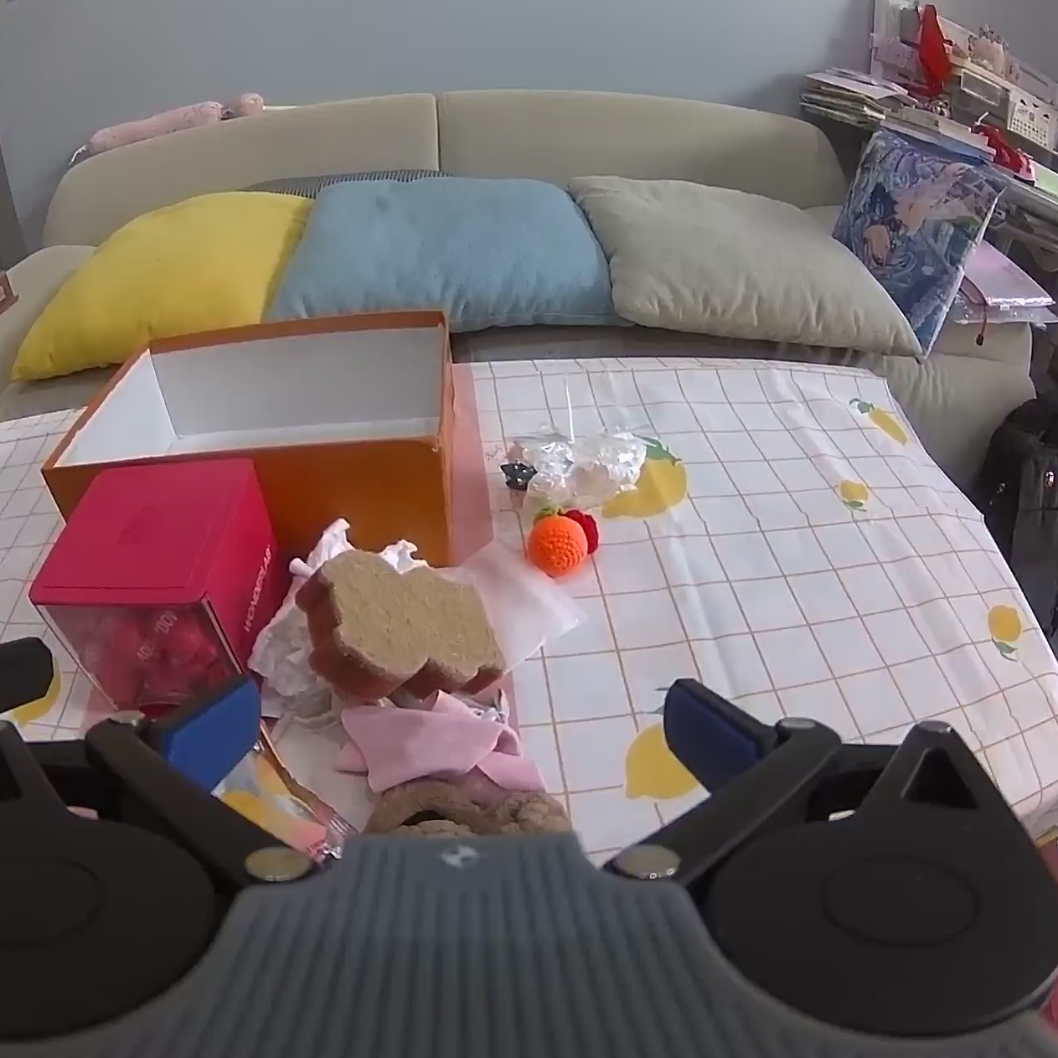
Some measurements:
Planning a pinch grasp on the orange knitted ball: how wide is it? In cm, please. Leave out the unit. 4.1
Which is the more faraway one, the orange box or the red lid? orange box
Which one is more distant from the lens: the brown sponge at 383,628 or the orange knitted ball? orange knitted ball
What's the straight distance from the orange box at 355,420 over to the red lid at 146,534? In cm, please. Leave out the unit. 30.1
